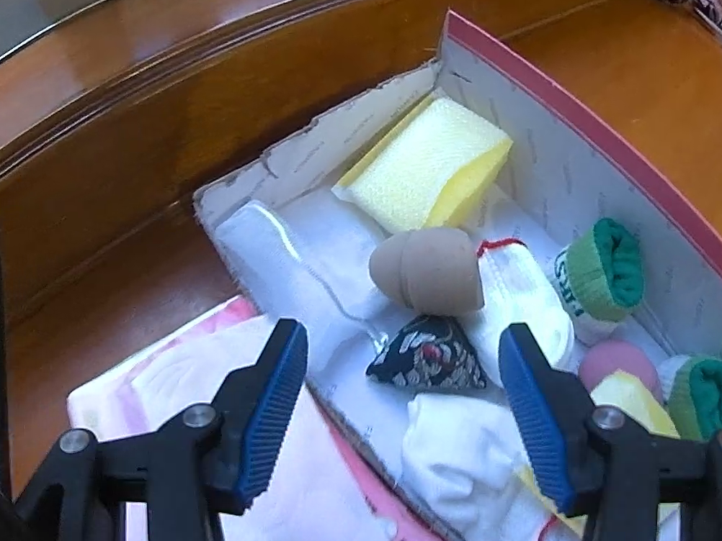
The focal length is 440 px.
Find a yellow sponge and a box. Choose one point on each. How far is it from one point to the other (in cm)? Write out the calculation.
Yellow sponge: at (431, 169), depth ≈ 23.1 cm
Box: at (571, 172), depth ≈ 21.9 cm
Offset in the image plane ≈ 7.3 cm
Depth offset = 23.1 − 21.9 = 1.2 cm
Distance = √(offset in the image plane² + depth offset²) = √(7.3² + 1.2²) = 7.4 cm
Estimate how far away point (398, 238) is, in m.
0.198
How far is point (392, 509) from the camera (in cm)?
12.4
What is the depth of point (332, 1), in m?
0.221
